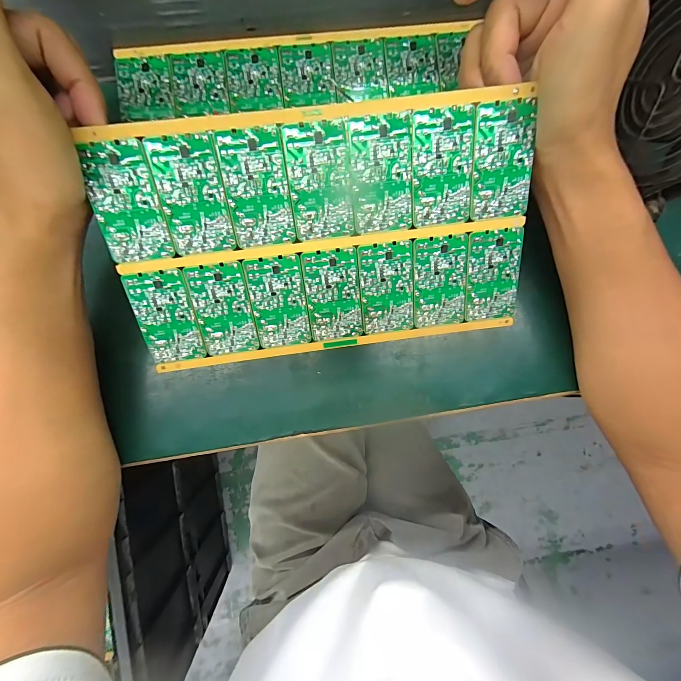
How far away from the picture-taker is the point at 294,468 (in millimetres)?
364

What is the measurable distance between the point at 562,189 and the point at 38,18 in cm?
28.7

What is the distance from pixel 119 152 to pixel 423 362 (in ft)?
0.766

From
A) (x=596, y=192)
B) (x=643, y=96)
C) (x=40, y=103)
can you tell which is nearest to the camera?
(x=40, y=103)

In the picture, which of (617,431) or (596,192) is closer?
(596,192)

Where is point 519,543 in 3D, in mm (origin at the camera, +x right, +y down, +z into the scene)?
(614, 697, 1042)

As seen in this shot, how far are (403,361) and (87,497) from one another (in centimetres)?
23.7

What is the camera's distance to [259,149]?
0.173 m

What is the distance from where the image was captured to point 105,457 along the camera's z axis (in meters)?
0.214

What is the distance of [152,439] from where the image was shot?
0.229 metres

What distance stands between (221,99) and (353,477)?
399 millimetres

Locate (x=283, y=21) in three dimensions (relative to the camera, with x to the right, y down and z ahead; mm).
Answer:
(-39, -220, 209)

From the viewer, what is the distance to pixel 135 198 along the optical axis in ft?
0.575

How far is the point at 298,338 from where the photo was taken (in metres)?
0.220

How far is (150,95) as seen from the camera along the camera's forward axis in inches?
8.36

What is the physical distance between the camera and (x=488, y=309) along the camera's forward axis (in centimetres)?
22.3

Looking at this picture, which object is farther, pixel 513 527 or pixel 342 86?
pixel 513 527

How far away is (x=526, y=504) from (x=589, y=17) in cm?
126.9

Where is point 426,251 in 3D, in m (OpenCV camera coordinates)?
(0.058, -0.060, 0.204)

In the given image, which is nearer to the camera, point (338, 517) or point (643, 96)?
point (643, 96)

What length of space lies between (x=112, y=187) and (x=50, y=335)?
0.093 meters

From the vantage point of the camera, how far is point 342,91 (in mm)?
217

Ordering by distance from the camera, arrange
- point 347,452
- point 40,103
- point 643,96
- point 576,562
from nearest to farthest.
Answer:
point 40,103 < point 643,96 < point 347,452 < point 576,562
